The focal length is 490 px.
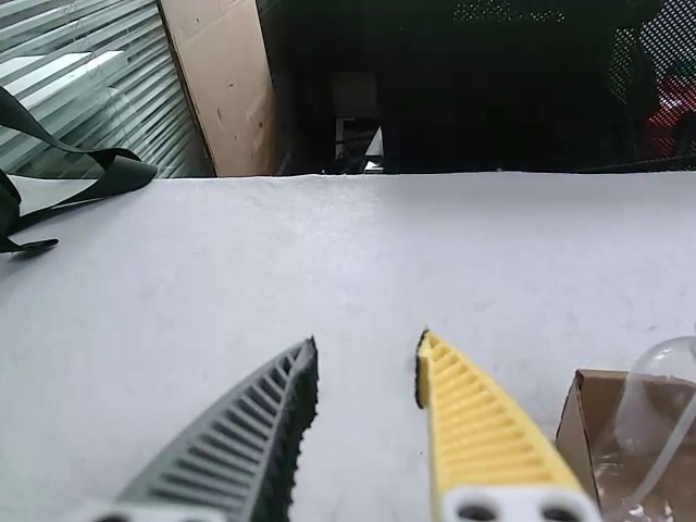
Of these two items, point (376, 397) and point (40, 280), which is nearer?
point (376, 397)

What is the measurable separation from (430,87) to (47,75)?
1.593 ft

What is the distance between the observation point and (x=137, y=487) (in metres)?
0.083

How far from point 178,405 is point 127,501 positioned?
209 mm

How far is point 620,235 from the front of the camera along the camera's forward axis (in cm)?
35.1

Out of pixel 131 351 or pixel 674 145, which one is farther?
pixel 674 145

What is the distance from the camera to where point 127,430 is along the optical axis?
26.7 cm

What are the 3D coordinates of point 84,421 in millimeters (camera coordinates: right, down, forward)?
(-147, 89, 273)

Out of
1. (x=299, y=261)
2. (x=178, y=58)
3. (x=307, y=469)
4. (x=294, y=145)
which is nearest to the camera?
(x=307, y=469)

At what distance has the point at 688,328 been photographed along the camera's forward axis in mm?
282

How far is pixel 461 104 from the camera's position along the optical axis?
535 mm

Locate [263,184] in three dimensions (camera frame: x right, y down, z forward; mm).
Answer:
(-81, -73, 467)

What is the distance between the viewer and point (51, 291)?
0.366m

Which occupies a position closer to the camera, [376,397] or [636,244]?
[376,397]

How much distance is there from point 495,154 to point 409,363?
1.197 ft

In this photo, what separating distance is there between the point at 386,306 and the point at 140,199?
275 millimetres

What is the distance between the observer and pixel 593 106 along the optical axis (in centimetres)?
51.7

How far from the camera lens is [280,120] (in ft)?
4.389

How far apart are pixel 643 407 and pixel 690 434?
0.050 ft

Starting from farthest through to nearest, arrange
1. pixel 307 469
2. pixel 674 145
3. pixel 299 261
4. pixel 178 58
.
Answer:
pixel 178 58 → pixel 674 145 → pixel 299 261 → pixel 307 469

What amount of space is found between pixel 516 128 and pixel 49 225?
1.562 feet

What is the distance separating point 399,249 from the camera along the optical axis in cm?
36.6

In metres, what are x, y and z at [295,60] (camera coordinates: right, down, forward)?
(-0.156, -0.589, 1.443)
